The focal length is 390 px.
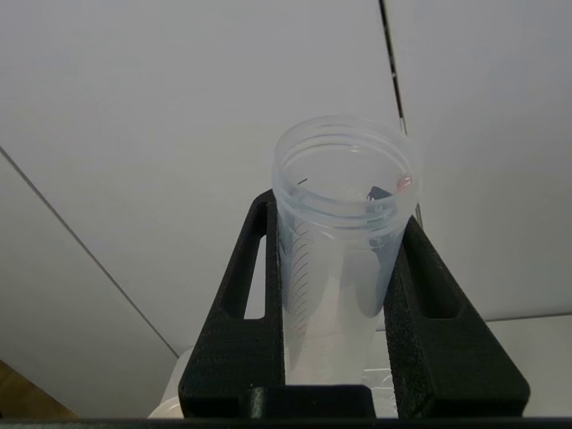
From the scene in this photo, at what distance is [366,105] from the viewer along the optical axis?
1.090 ft

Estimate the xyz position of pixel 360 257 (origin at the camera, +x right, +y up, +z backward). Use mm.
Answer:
(19, -11, -95)

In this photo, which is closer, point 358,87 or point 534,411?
point 358,87

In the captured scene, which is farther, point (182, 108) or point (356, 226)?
point (182, 108)

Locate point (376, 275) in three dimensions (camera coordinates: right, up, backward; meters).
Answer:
(0.024, -0.016, -0.100)

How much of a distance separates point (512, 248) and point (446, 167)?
0.14 metres

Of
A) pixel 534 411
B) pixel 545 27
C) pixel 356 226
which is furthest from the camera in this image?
pixel 534 411

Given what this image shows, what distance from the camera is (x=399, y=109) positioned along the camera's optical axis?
33.2 centimetres

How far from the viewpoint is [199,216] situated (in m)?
0.44

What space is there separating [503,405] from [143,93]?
362 mm

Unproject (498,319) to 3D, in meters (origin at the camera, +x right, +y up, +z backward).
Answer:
(0.277, -0.136, -0.491)

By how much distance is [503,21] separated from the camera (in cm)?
27.7

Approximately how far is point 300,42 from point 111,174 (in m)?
0.25

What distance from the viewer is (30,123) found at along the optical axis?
38.9 cm

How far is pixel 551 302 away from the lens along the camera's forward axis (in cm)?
46.1

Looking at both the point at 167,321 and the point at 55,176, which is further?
the point at 167,321

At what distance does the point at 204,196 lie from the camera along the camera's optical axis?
0.42 m

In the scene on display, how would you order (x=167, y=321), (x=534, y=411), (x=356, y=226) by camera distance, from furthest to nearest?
(x=167, y=321) > (x=534, y=411) > (x=356, y=226)

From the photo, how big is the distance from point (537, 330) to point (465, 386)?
0.51 meters

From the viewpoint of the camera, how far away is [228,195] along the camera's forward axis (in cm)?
41.6

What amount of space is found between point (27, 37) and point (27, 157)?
139 mm

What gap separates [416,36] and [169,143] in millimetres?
244

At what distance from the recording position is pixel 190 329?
23.74 inches
